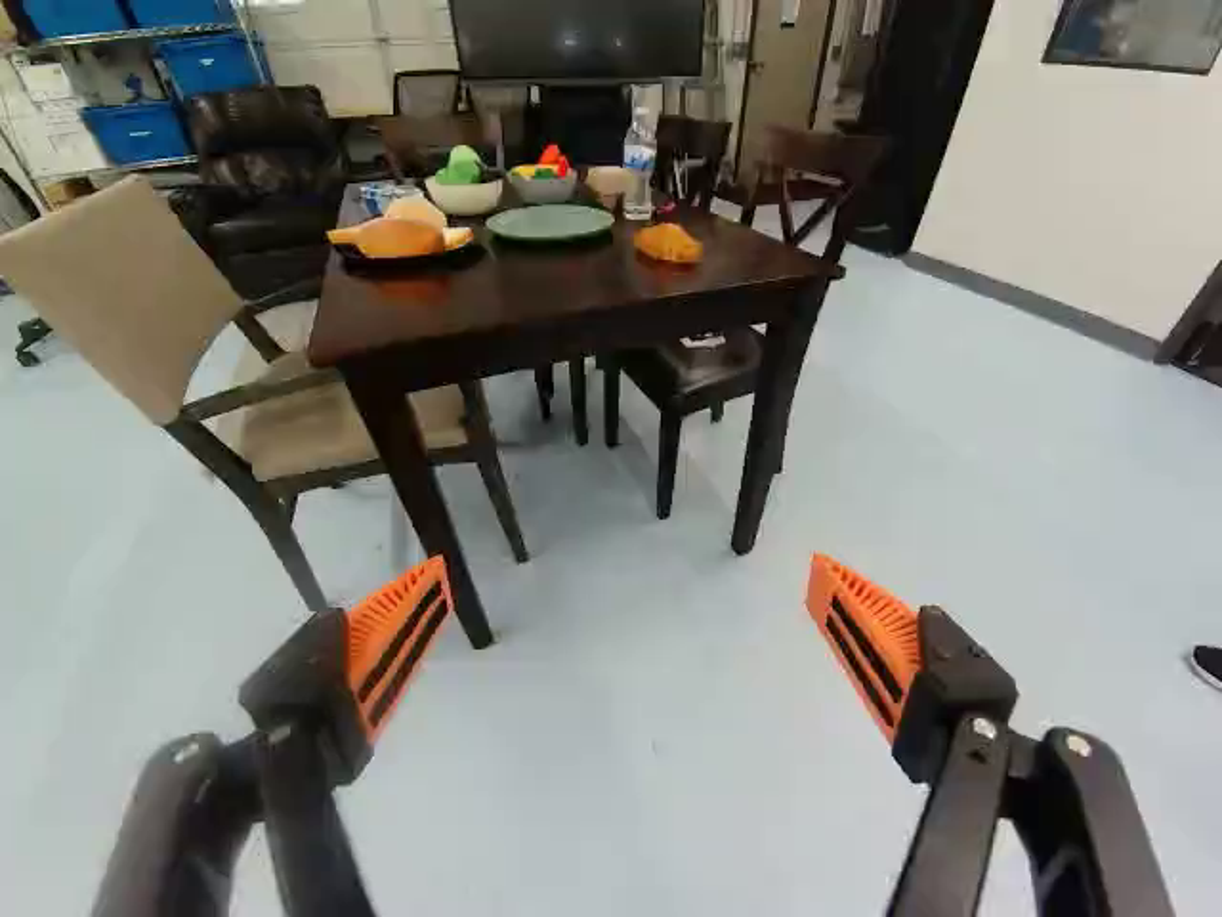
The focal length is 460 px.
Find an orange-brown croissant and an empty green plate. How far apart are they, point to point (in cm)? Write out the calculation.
Orange-brown croissant: pixel (669, 241), depth ≈ 74.5 cm
Empty green plate: pixel (550, 224), depth ≈ 91.9 cm
Gap in the image plane ≈ 25.7 cm
Depth gap = 91.9 - 74.5 = 17.4 cm
Distance = sqrt(gap in the image plane^2 + depth gap^2) = sqrt(25.7^2 + 17.4^2) = 31.0 cm
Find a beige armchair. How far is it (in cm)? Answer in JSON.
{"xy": [289, 409], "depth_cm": 93.7}
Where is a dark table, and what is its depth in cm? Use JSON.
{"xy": [556, 295], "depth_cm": 65.4}
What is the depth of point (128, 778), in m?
0.76
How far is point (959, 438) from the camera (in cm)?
158.4
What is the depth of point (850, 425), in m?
1.64
